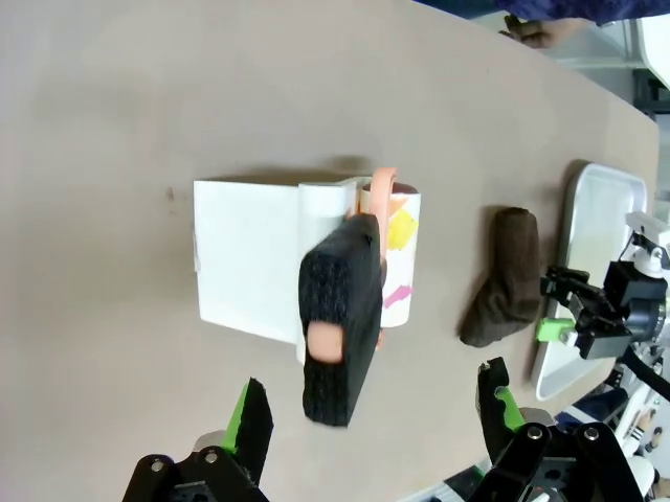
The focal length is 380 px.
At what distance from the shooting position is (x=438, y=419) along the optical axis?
1.509ft

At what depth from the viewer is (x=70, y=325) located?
0.719ft

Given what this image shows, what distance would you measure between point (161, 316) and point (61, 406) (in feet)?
0.36

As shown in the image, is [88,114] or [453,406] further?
[453,406]

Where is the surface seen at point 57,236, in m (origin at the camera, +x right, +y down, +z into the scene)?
(-0.176, -0.015, 0.203)

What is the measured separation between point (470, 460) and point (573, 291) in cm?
35.6

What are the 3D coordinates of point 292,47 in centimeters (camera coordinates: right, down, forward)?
(-2.7, -16.6, 26.6)

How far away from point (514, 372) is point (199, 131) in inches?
20.48

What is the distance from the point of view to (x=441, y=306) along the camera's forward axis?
39.4 centimetres

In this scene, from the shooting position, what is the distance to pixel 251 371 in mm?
313

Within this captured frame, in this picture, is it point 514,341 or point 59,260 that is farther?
point 514,341

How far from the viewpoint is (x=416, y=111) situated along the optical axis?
1.061 ft

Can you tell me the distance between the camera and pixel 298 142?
289mm

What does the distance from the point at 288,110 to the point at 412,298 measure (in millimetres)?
214

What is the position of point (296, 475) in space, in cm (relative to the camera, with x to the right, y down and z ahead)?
(-3.4, 24.0, 37.4)

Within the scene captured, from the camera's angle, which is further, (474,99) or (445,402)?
(445,402)

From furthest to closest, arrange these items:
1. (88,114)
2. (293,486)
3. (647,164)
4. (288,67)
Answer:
(647,164) > (293,486) > (288,67) > (88,114)

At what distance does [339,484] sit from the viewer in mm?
419

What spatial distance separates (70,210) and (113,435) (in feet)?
0.59

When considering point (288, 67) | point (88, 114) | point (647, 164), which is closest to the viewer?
point (88, 114)

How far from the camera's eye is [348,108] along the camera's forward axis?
29.9 cm

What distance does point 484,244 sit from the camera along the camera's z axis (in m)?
0.40

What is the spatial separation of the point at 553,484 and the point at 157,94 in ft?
0.94
